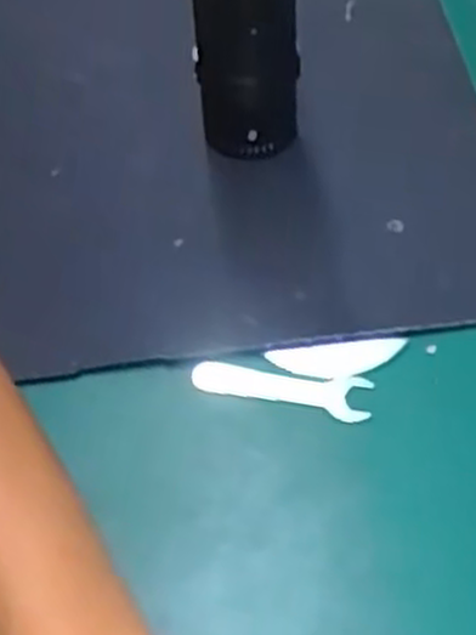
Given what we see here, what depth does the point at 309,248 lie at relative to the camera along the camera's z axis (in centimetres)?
52.0

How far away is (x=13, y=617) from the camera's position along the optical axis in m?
0.35

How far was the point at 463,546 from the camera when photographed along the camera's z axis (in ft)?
1.39

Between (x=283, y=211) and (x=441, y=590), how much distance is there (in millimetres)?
226

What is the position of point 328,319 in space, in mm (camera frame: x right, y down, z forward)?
(46, 1, 480)

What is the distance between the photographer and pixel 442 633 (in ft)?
1.32

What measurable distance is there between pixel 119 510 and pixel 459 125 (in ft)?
0.95

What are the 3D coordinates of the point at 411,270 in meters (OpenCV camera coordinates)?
(0.090, -0.025, 0.492)

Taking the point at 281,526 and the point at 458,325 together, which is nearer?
the point at 281,526

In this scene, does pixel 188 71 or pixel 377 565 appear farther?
pixel 188 71

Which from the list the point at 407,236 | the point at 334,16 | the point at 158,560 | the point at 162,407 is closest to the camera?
the point at 158,560

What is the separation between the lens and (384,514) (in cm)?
42.9

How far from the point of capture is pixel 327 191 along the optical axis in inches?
21.68

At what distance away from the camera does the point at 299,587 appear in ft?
1.34

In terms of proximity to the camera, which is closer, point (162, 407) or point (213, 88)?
point (162, 407)

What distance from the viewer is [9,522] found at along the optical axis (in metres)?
0.36

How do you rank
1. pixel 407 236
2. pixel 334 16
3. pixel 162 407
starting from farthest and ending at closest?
pixel 334 16
pixel 407 236
pixel 162 407

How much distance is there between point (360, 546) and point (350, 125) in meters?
0.27

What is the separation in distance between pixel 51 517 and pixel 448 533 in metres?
0.17

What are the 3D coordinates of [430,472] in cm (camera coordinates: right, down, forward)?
(8.9, 7.2, 43.9)

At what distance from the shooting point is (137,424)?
451mm

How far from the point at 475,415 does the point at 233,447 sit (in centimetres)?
11.6

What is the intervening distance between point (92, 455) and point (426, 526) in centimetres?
15.4
